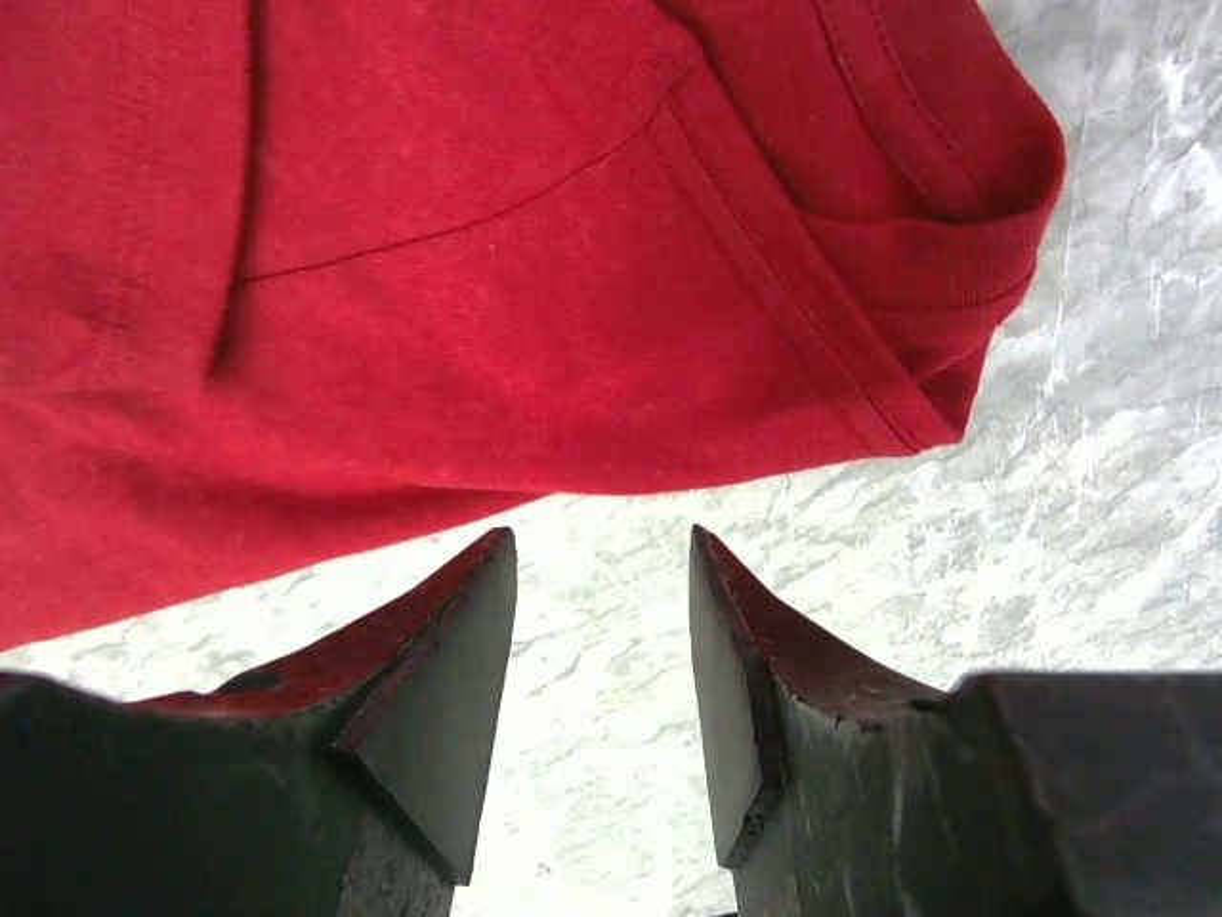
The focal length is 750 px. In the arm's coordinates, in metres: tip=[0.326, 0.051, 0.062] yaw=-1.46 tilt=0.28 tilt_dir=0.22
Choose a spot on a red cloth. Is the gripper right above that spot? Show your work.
Red cloth: pixel (375, 272)
Spot straight below the gripper: (612, 437)
Error right in the picture: about -0.052 m
Error up in the picture: about 0.040 m
Picture right, in the arm's axes = (cos(yaw), sin(yaw)) = (cos(-1.46), sin(-1.46)) = (0.111, -0.994)
Picture up, in the arm's axes = (-sin(yaw), cos(yaw)) = (0.994, 0.111)
Move = error right * picture right + error up * picture up = -0.052 * (0.111, -0.994) + 0.040 * (0.994, 0.111) = (0.034, 0.056) m
Target = tip + move = (0.326, 0.051) + (0.034, 0.056) = (0.360, 0.107) m
Distance to move = sqrt(0.034^2 + 0.056^2) = 0.066 m
Lined up (within 0.02 m)? 0.066 >= 0.02, so no
